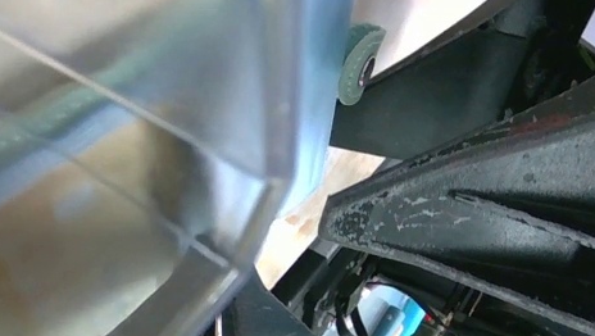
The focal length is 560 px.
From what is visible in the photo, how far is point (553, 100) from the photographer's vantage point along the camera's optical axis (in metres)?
0.140

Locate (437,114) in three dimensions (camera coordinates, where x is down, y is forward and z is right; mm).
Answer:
(-18, 200, 47)

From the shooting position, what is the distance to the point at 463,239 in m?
0.154

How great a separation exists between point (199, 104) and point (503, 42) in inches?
4.17

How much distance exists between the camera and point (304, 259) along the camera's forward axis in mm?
322

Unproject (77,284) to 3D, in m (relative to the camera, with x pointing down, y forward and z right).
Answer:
(0.028, 0.126, -0.053)

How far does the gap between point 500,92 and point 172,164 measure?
117 mm

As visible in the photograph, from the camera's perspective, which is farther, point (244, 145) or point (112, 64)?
point (244, 145)

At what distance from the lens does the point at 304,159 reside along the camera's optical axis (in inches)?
8.17

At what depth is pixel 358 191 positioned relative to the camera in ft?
0.488

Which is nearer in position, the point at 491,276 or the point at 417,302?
the point at 491,276

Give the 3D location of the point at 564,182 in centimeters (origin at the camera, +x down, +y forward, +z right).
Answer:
(0.4, 14.4, 6.4)

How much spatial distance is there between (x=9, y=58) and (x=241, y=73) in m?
0.071

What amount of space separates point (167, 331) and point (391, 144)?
0.140 metres

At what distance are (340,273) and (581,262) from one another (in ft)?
0.651

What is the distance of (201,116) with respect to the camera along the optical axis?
0.456 ft

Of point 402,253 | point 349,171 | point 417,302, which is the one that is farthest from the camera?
point 417,302

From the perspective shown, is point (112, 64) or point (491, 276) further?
point (491, 276)

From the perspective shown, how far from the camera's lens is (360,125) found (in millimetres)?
203

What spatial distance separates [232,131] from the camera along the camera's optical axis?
156 millimetres

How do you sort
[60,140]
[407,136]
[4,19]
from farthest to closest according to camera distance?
[407,136] > [60,140] > [4,19]

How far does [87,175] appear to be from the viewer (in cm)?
11.1

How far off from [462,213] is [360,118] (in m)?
0.063
